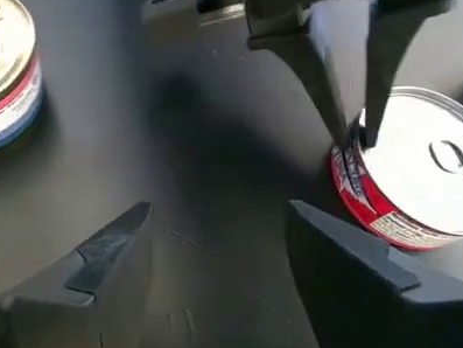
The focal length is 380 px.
(1) Which side of the frame should the arm head for if it wants to touch the red albacore tuna tin at pixel (427, 186): left or right?
Solution: right
(2) Viewed in portrait after an anticlockwise quarter-turn, does the red albacore tuna tin at pixel (427, 186) lie toward the top or bottom?
Solution: top
